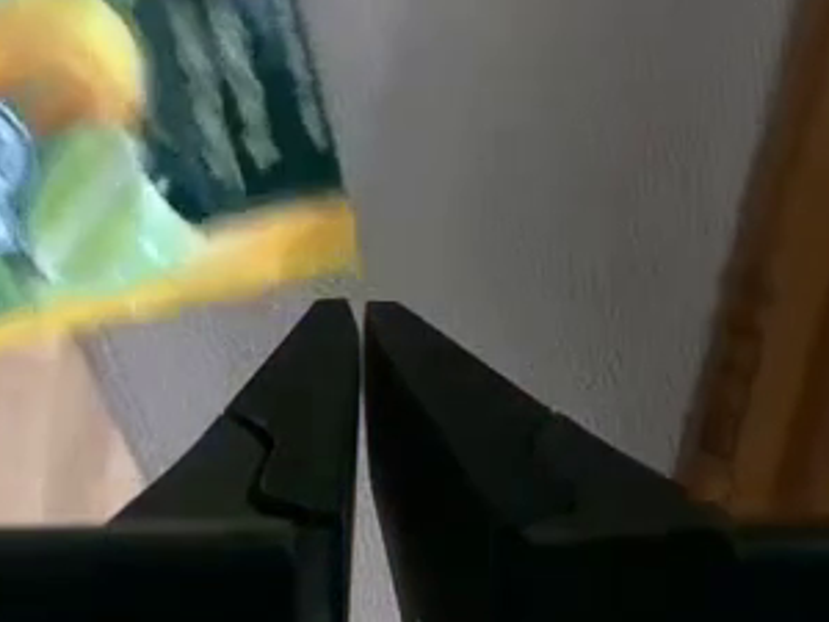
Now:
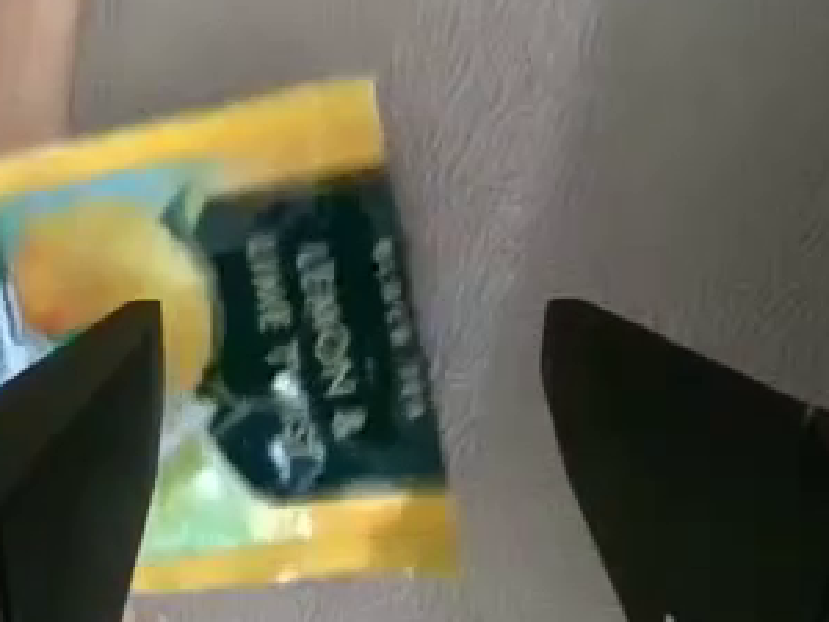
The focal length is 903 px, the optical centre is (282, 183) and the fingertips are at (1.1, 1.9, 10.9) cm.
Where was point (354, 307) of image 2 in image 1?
[261, 54]
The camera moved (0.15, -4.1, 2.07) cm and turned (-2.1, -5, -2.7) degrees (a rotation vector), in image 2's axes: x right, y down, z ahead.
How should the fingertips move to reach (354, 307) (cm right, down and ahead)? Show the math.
Same point in image 1: (261, 54)
Lens distortion: small
Corrected for the turn = (261, 54) rotated by (2.1, 5, 2.7) degrees = (347, 21)
Shift in y = 21 - 307 = -286 px
Pixels from centre = 21 - 183 = -162 px
Depth = (focal length · move down - pixels from centre · move ahead) / shift = (903 · (-4.1) - (-162) · 2.07) / (-286) = (-3702.3 - (-335.34)) / (-286) = -3366.96 / (-286) = 11.8 cm
Right of the camera = (x - centre x) · depth / focal length = (354 - 282) · 11.8 / 903 = 0.9 cm
Down from the camera = (y - centre y) · depth / focal length = (307 - 183) · 11.8 / 903 = 1.6 cm
Offset = (right, down, depth) - fingertips = (0.9, 1.6, 11.8) - (1.1, 1.9, 10.9) = (-0.2, -0.3, 0.9) cm
If I closed now, would that point be between the fingertips? maybe
